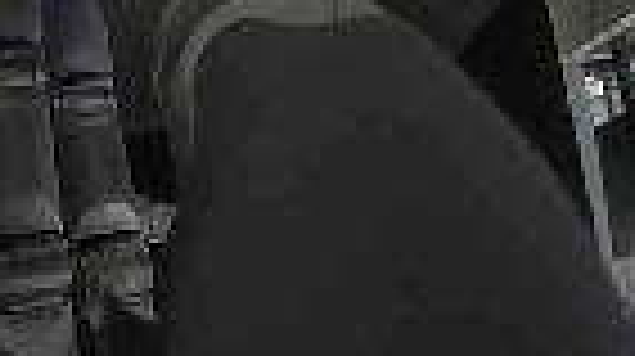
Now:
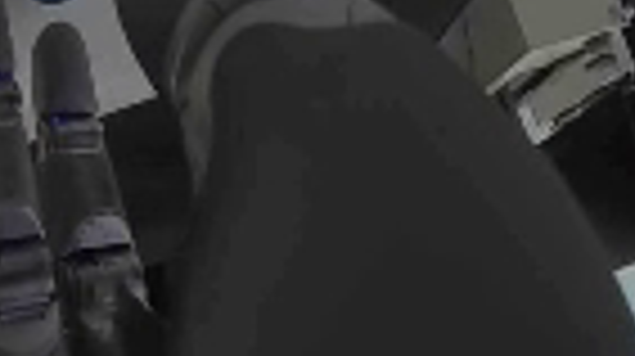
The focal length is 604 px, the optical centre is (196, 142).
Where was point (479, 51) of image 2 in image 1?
out of view
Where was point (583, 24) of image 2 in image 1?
out of view
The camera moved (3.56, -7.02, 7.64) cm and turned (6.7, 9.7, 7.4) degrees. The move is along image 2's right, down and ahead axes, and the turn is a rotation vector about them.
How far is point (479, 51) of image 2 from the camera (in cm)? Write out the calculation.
In image 1: out of view, so can't triangulate
Depth ~ 130.6 cm
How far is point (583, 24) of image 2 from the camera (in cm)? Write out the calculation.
In image 1: out of view, so can't triangulate
Depth ~ 131.6 cm
